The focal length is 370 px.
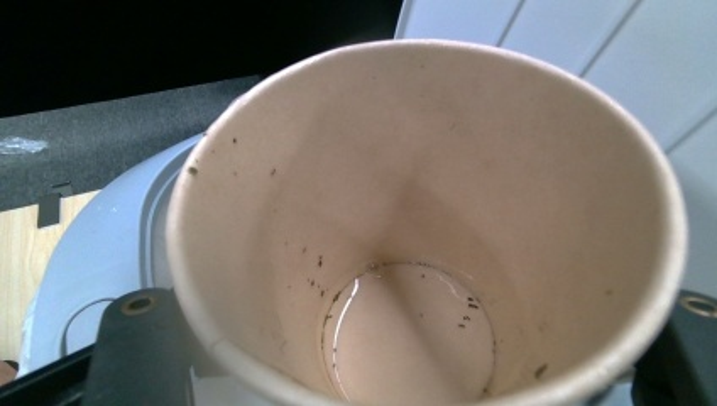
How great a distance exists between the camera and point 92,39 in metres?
1.02

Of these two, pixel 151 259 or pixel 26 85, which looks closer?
pixel 151 259

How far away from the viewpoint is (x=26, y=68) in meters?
1.03

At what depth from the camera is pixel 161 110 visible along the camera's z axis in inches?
57.18

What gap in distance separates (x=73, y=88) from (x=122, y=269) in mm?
1350

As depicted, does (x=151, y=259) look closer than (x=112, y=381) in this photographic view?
No

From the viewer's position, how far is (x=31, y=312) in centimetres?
12.1

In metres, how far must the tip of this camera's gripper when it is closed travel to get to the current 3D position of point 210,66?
1.31

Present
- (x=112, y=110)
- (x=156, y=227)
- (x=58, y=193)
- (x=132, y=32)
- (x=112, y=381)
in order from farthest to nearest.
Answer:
(x=112, y=110), (x=132, y=32), (x=58, y=193), (x=156, y=227), (x=112, y=381)

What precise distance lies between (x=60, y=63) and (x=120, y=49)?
0.17 metres

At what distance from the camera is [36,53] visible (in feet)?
3.29

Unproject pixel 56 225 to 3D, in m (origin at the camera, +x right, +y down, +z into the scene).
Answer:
(-0.337, 0.026, 0.408)

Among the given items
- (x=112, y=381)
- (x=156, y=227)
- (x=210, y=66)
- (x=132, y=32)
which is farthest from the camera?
(x=210, y=66)

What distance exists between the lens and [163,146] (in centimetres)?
135.5

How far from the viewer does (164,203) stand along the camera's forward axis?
158 mm

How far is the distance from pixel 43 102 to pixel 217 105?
55.1 cm

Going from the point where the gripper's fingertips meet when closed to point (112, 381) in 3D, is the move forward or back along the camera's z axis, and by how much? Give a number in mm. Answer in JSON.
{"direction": "back", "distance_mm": 61}

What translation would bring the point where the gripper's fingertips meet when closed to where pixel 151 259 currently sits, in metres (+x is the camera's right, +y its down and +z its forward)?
(-0.086, 0.015, 0.024)

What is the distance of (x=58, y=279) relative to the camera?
126 mm

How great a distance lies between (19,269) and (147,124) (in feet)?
3.90

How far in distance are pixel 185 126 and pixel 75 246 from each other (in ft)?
4.74

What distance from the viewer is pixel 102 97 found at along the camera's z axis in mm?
1204

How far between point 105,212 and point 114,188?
1.4cm

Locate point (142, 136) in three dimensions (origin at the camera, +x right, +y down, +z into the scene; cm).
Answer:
(-80.6, -24.8, 137.0)

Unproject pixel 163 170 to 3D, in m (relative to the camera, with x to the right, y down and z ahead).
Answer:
(-0.084, -0.014, 0.157)

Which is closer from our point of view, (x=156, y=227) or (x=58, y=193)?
(x=156, y=227)
